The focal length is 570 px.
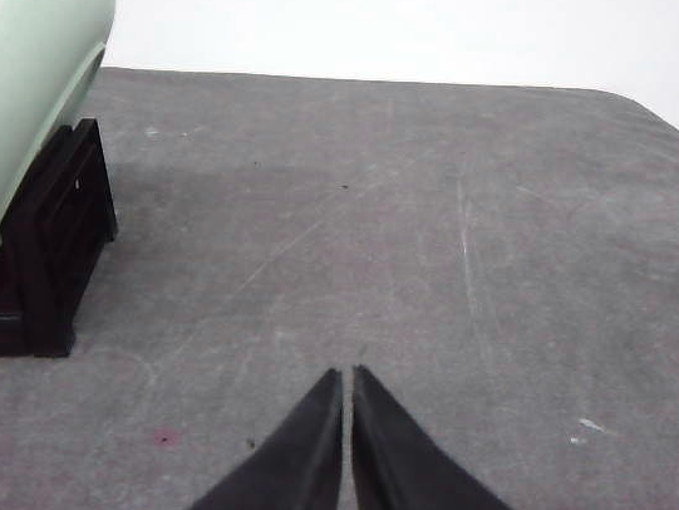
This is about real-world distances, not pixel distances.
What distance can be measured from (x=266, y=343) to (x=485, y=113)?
0.432 m

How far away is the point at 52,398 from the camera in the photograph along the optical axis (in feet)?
0.853

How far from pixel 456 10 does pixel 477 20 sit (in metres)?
0.029

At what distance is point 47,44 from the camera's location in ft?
0.700

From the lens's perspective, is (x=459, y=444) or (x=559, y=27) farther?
(x=559, y=27)

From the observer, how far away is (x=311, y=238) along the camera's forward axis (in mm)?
387

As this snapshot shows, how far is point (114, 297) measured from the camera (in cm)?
32.3

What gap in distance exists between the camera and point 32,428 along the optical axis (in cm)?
24.6

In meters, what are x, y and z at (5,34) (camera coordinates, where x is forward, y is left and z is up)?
(0.198, 0.116, 0.076)

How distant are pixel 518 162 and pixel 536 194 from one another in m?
0.064

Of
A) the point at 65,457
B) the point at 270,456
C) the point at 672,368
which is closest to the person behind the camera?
the point at 270,456

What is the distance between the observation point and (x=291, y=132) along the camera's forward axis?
542 mm

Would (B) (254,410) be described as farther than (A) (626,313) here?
No

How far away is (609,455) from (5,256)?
0.917 ft

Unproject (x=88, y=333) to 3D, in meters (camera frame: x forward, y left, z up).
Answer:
(0.297, 0.130, -0.041)

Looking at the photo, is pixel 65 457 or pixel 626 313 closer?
pixel 65 457

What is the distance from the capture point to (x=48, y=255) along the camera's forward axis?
0.862ft

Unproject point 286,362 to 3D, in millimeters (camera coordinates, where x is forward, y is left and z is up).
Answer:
(287, 27, -54)

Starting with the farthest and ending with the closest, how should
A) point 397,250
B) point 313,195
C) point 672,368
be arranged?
point 313,195
point 397,250
point 672,368

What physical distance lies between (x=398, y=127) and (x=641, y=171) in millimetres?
229

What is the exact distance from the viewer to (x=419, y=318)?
0.322 metres

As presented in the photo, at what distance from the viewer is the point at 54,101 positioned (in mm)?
229

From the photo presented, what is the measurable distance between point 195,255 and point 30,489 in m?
0.167
